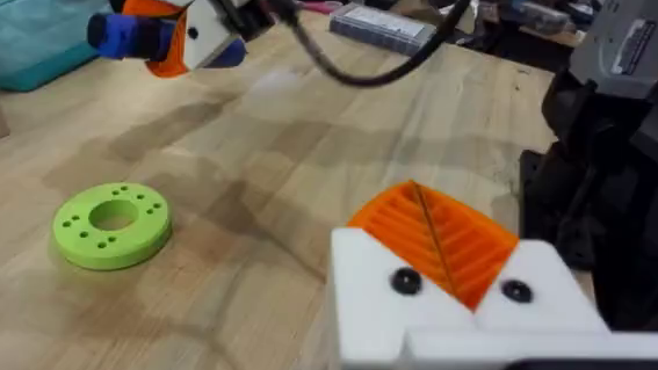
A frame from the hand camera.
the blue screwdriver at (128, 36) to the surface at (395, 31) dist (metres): 0.578
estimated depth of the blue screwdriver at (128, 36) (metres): 0.348
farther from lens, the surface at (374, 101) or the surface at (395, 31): surface at (395, 31)
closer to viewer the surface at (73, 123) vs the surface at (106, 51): surface at (106, 51)
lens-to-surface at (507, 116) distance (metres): 0.681
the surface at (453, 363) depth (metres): 0.084
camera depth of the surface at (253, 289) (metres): 0.336
